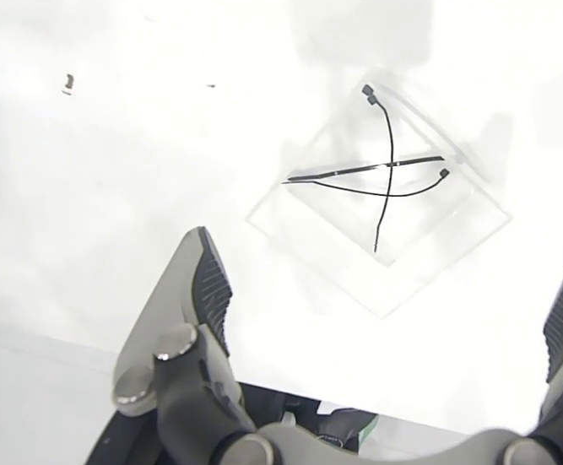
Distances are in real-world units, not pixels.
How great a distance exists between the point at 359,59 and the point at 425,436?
1.535 m

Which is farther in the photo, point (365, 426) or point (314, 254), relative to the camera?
point (365, 426)

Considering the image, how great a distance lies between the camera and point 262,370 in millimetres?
321

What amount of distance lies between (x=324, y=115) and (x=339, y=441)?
32.97 inches

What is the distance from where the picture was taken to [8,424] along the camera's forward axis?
2004 mm

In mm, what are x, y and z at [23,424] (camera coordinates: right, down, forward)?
(-980, 762, 1977)

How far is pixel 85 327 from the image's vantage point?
343mm

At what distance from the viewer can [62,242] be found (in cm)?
30.0

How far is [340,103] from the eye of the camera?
0.189 m

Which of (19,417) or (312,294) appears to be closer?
(312,294)

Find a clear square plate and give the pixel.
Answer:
(343, 256)

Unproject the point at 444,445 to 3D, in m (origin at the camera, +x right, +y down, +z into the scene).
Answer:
(0.605, 0.793, 1.345)

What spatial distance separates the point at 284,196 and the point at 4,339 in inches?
68.67

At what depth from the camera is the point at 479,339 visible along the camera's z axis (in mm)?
243

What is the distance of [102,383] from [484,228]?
1.738 metres

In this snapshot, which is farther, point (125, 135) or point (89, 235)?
point (89, 235)

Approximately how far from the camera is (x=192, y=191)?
0.247m

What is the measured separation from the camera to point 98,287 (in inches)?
12.42
